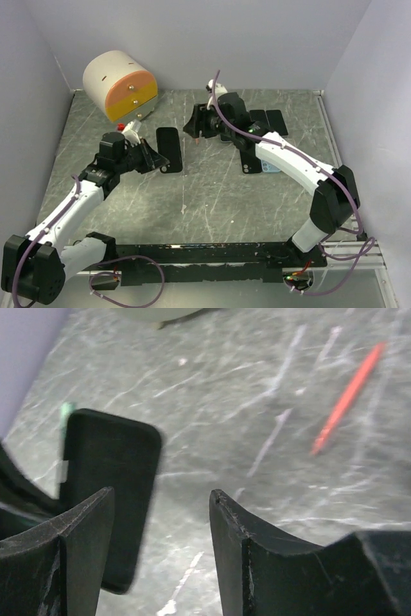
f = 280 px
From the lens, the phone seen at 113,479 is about two hundred sixteen millimetres away.
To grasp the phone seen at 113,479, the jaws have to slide left.
